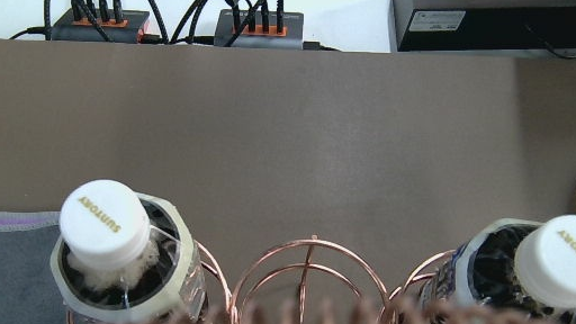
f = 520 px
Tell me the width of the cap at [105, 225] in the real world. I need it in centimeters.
3.0 cm
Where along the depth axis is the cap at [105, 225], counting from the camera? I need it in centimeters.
18.7 cm
